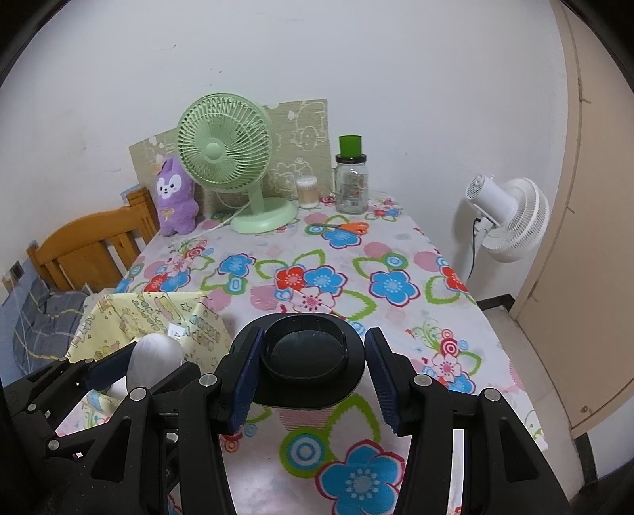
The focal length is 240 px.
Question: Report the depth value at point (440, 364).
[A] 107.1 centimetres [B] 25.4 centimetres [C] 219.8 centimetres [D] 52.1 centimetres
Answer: B

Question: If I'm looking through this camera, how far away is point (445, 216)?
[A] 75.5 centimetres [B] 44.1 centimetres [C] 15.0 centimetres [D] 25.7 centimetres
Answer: A

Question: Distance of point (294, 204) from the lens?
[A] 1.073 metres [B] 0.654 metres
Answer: B

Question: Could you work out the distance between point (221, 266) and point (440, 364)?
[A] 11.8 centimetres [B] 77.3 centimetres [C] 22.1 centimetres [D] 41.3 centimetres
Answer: D

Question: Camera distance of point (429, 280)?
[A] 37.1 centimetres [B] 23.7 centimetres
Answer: A

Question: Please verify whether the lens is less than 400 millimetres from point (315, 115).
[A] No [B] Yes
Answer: A

